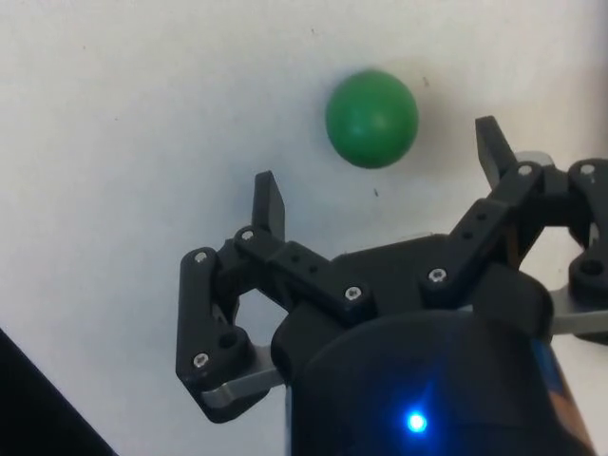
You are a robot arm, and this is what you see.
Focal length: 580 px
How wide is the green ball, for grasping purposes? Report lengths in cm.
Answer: 4.1 cm
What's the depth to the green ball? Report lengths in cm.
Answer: 24.9 cm
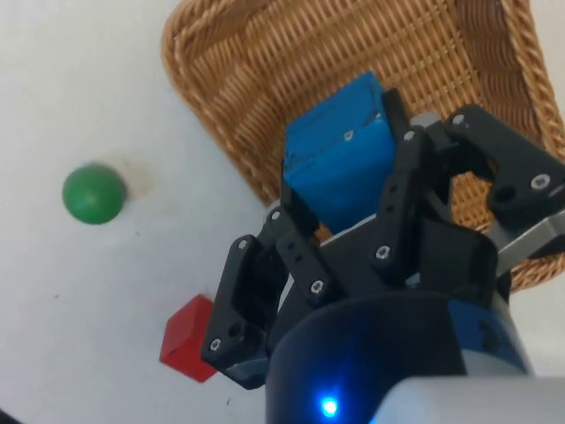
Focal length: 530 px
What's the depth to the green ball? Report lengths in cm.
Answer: 38.8 cm
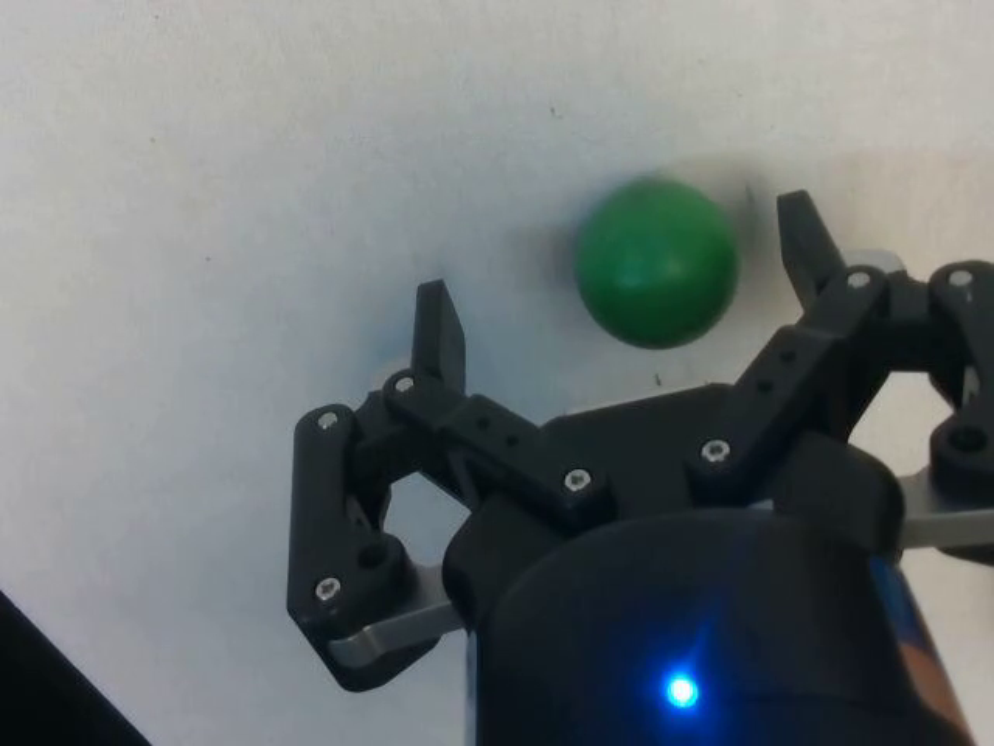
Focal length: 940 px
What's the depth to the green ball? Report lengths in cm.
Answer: 23.0 cm
